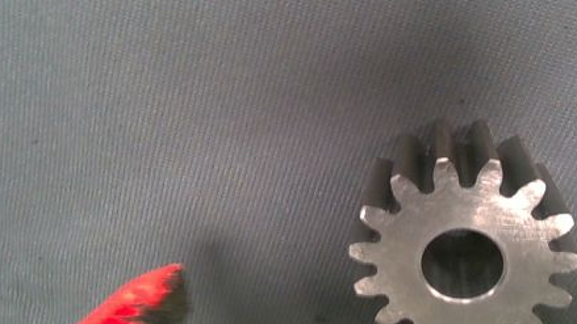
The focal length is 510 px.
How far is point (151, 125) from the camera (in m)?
0.114
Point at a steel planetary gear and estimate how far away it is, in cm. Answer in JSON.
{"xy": [447, 228], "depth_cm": 8.8}
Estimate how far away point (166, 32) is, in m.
0.106
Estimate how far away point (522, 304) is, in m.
0.091
